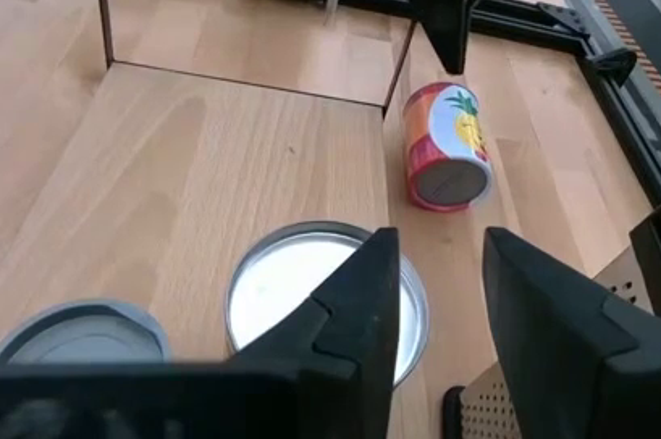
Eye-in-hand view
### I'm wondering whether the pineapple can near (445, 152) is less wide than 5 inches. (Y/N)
Y

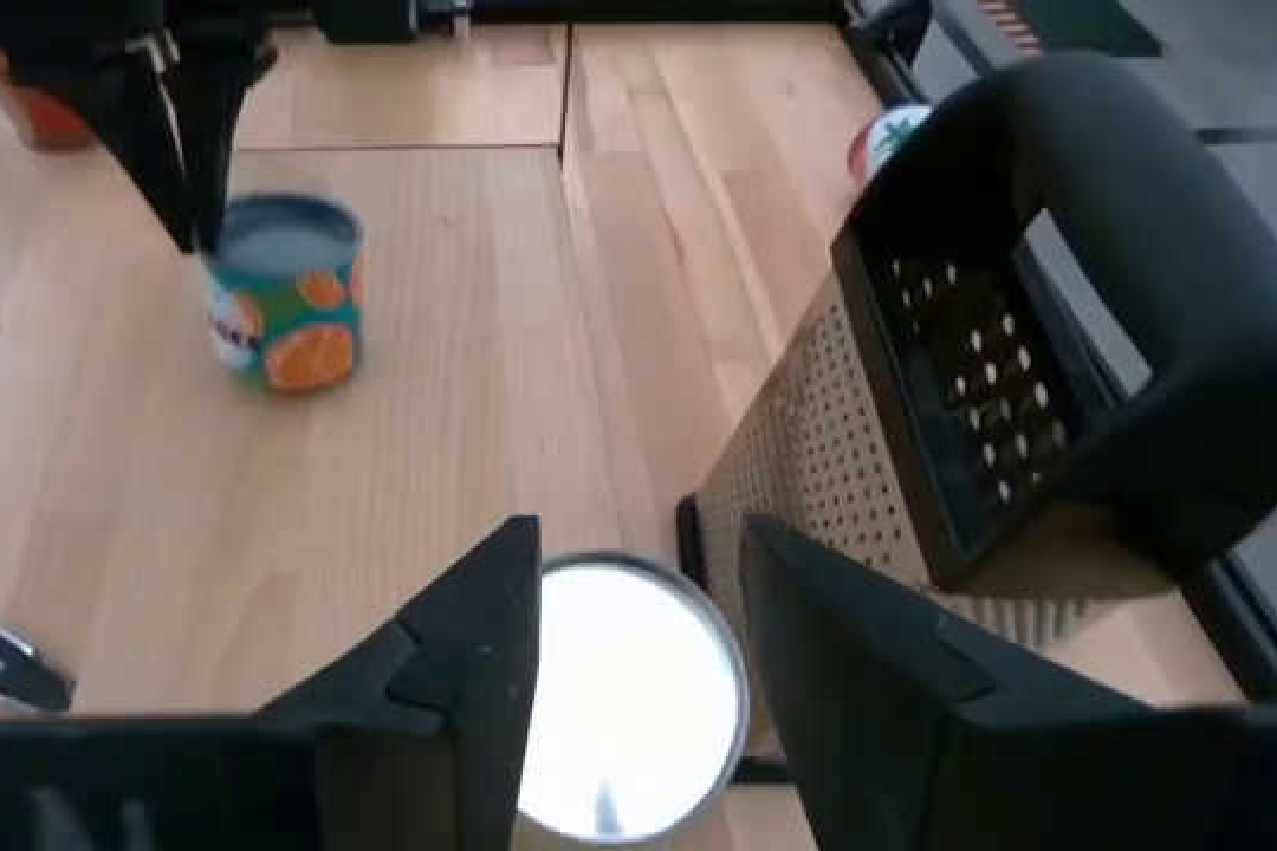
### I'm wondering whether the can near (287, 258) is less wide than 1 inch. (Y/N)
N

